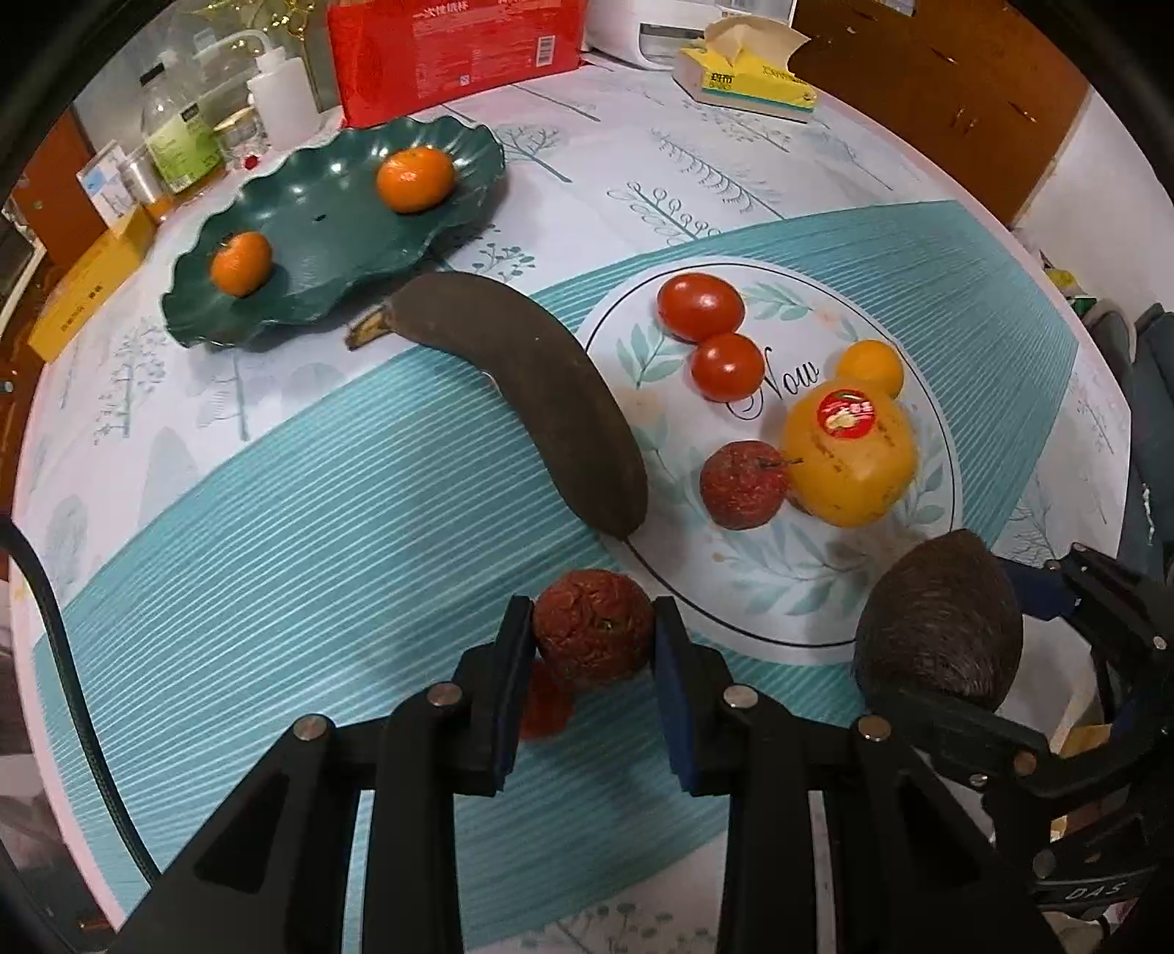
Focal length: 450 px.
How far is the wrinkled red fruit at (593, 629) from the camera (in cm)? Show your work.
Actual size ~ 3.0 cm
Endpoints: (593, 569), (593, 687)
Size in the image = 687 - 569 = 118 px
Distance = focal length * actual size / size in the image = 450 * 3.0 / 118 = 11.4 cm
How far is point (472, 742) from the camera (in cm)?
7.0
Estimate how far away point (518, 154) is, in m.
0.253
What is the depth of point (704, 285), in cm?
16.5
